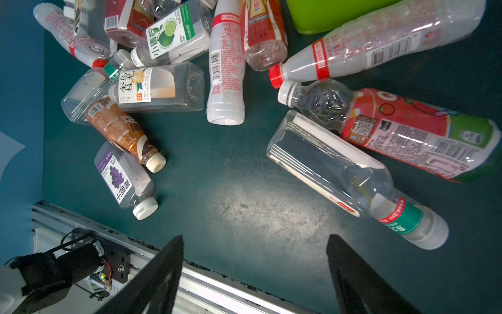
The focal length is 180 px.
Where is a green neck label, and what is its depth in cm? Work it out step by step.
Location: (403, 220)
Endpoints: (393, 230), (410, 204)
Size in the image = √((410 - 393)² + (230 - 204)²) = 31 px
True size ≈ 3.2 cm
Depth = focal length × true size / size in the image = 180 × 3.2 / 31 = 18.6 cm
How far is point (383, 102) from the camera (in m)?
0.18
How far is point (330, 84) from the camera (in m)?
0.20
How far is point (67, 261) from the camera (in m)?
0.35
